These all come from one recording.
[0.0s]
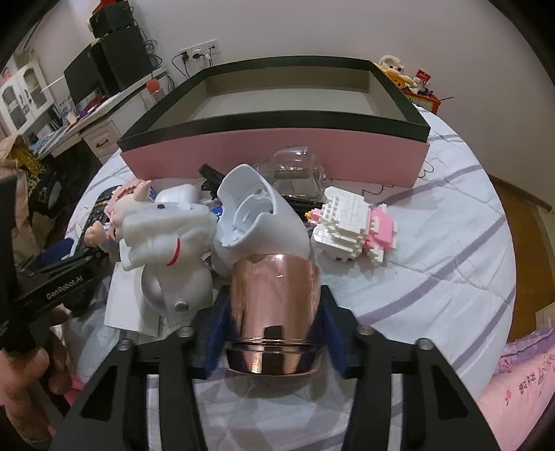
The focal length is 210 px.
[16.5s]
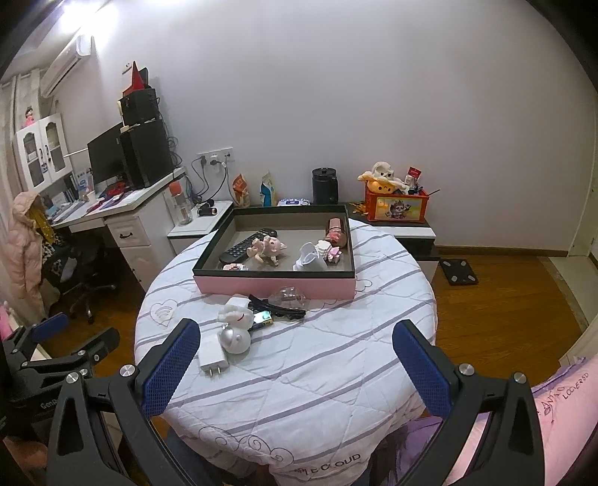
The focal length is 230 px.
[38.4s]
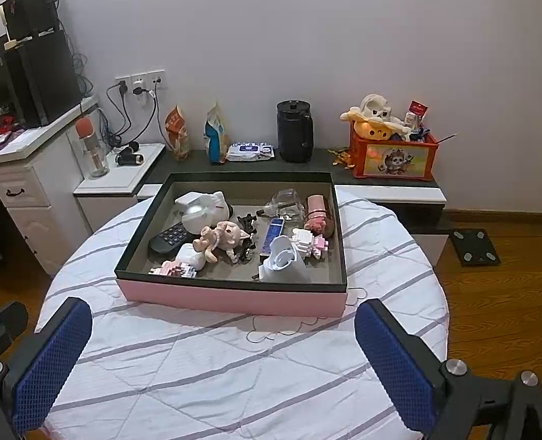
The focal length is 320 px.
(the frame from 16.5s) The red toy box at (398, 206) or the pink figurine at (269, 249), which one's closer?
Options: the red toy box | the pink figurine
the pink figurine
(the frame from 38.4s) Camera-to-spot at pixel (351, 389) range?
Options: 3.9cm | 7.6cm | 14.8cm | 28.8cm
28.8cm
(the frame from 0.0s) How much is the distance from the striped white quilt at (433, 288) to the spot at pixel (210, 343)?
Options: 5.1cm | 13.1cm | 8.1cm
13.1cm
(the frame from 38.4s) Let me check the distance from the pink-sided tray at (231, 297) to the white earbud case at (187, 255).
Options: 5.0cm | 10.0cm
10.0cm
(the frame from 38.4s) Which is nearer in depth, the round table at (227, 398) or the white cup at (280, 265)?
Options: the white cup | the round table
the round table
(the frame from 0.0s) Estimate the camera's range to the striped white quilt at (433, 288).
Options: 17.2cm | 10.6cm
10.6cm
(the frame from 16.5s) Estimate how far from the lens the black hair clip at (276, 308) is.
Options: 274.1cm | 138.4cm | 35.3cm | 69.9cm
35.3cm
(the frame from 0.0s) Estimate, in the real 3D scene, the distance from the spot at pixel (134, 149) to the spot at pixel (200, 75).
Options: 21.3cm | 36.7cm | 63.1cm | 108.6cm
21.3cm
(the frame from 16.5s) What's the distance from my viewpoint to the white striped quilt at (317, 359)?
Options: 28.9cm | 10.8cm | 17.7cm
28.9cm
